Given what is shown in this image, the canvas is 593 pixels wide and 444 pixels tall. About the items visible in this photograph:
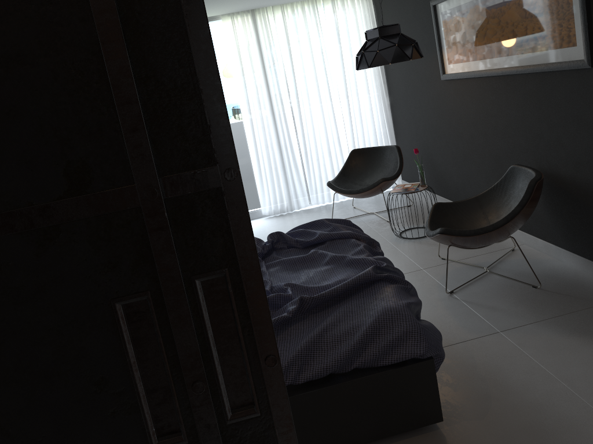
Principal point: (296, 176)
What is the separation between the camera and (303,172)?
20.9 ft

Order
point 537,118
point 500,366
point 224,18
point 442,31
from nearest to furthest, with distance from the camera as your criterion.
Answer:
point 500,366
point 537,118
point 442,31
point 224,18

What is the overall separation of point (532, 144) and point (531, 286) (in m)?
1.01

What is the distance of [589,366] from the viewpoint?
2426 mm

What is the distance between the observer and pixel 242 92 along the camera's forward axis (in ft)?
20.2

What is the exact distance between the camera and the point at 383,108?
644cm

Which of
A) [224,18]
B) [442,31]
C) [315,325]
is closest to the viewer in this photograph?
[315,325]

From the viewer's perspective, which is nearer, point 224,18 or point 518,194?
point 518,194

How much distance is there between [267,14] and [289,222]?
246 centimetres

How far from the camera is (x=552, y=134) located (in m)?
3.41

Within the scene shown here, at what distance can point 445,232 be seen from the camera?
332 cm

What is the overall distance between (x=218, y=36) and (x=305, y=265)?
155 inches

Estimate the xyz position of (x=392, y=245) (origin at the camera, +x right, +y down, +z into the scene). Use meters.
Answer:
(0.86, 0.62, 4.56)

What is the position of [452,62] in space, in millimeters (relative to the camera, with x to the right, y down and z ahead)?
(1389, -1014, 4553)

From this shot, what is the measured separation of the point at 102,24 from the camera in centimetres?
75

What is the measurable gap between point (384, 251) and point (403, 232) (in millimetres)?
505

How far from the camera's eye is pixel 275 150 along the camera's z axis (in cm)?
631

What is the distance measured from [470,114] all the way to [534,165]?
3.00 feet

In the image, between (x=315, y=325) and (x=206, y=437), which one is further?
(x=315, y=325)

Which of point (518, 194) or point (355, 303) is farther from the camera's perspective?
point (518, 194)

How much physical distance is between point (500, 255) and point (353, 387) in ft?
7.36

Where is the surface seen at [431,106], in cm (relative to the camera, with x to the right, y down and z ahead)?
(138, -72, 520)

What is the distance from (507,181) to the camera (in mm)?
3769
